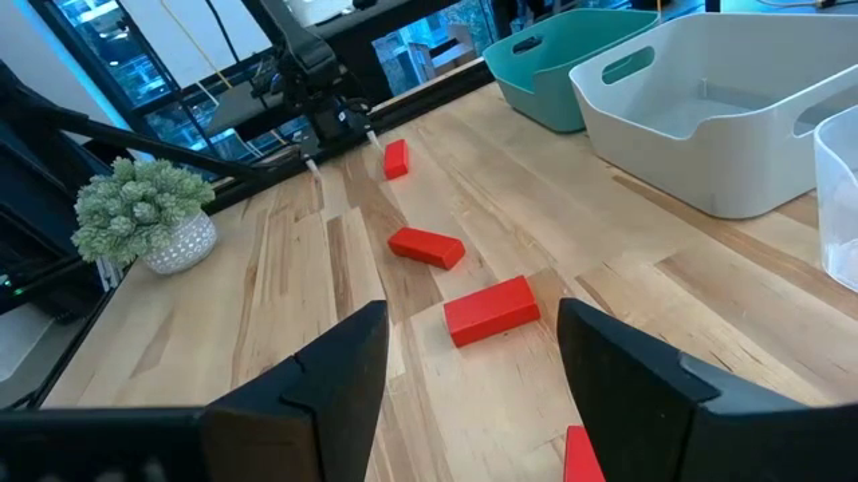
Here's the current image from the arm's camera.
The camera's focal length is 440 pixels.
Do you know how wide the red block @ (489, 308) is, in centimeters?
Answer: about 3.2 centimeters
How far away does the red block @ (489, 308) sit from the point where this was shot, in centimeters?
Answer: about 29.3 centimeters
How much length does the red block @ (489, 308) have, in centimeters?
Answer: about 6.0 centimeters
